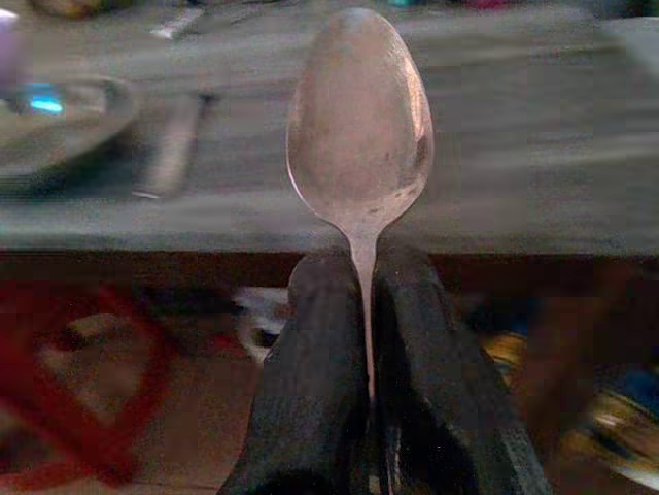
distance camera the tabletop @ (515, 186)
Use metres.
0.235 metres

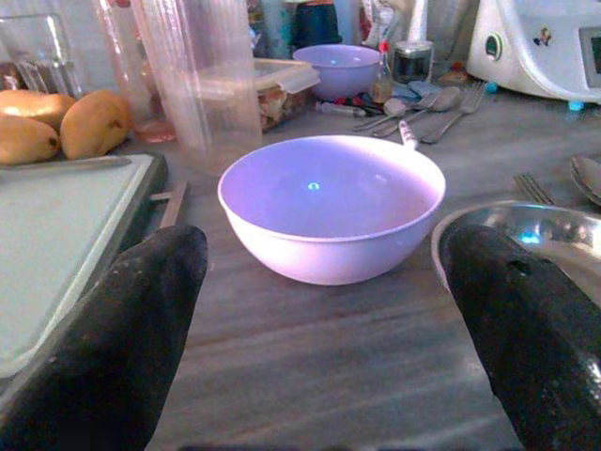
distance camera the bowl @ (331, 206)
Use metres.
0.283 metres

